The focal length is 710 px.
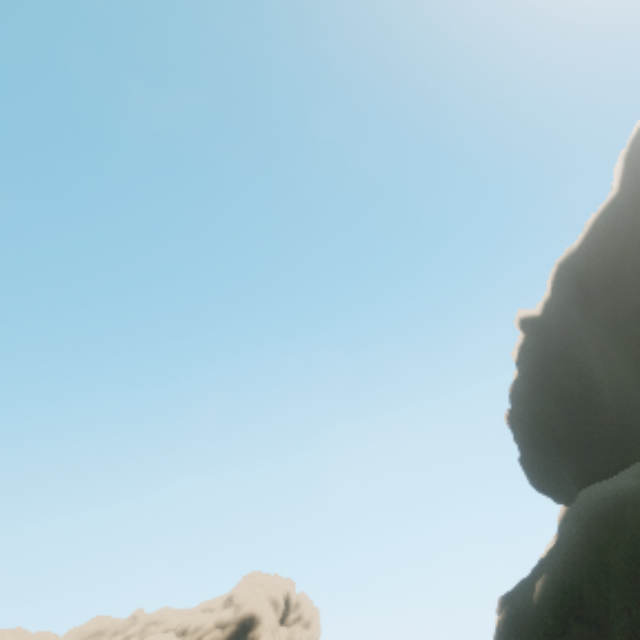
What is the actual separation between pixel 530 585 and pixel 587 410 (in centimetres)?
2311

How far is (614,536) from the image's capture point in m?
26.2

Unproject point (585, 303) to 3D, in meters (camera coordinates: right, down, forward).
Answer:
(17.17, -1.31, 44.59)

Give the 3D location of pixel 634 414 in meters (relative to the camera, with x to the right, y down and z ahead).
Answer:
(20.43, 5.81, 45.46)

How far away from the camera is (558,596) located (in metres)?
26.5

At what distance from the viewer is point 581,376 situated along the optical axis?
165ft

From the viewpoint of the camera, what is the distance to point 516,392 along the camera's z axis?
58315mm

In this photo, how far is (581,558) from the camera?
26.4 meters

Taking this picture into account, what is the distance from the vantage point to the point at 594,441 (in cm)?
4901

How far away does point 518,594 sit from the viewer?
95.1 feet

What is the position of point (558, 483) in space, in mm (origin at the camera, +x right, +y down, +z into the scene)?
(19074, 12455, 56829)

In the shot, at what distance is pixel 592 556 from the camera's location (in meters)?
26.2

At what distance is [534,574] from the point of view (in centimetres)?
2937
